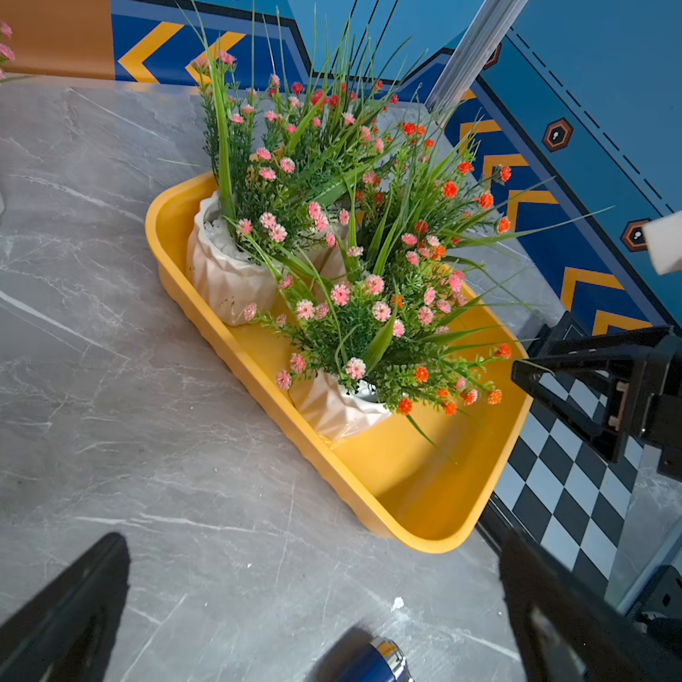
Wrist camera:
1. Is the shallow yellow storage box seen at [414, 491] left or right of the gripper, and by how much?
My estimate is 0.091 m to the right.
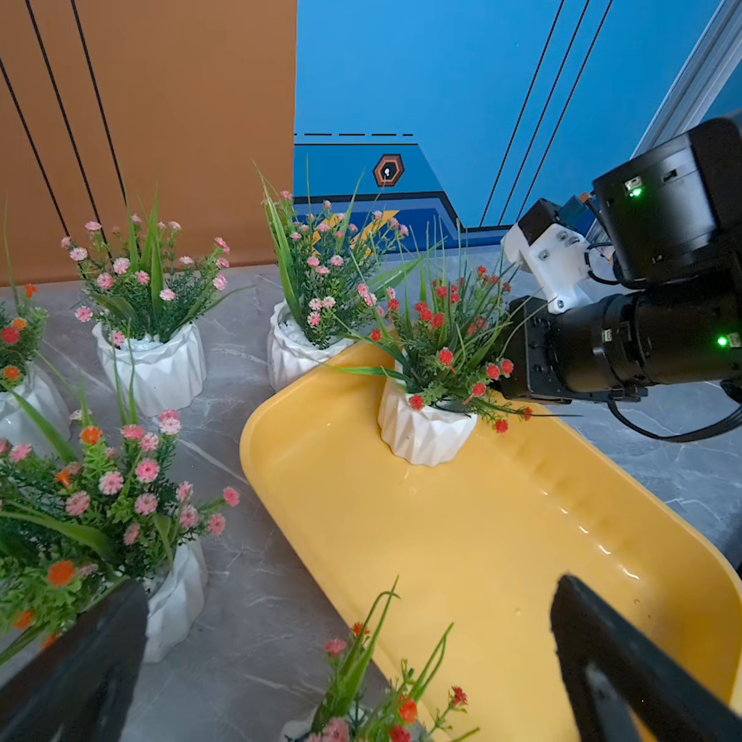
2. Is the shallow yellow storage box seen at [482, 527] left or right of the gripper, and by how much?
My estimate is 0.119 m to the right.
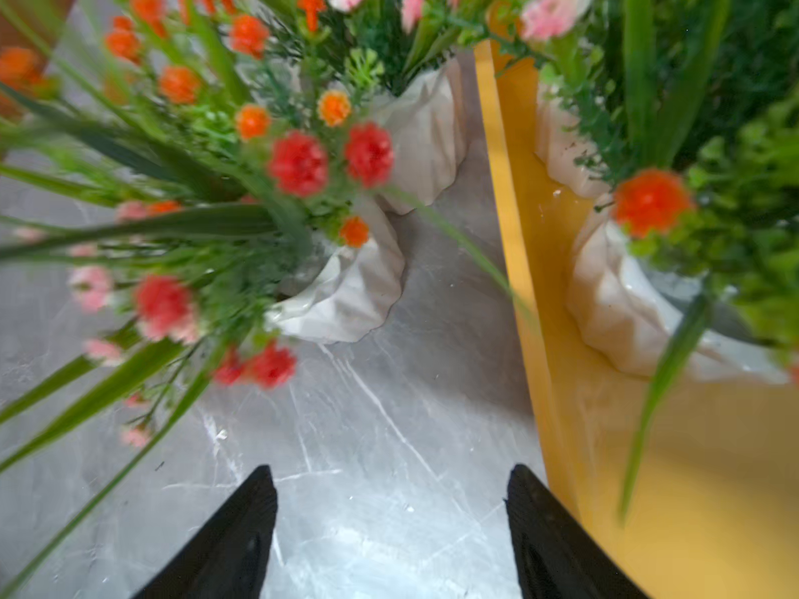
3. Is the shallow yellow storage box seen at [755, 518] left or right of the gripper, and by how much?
My estimate is 0.162 m to the right.
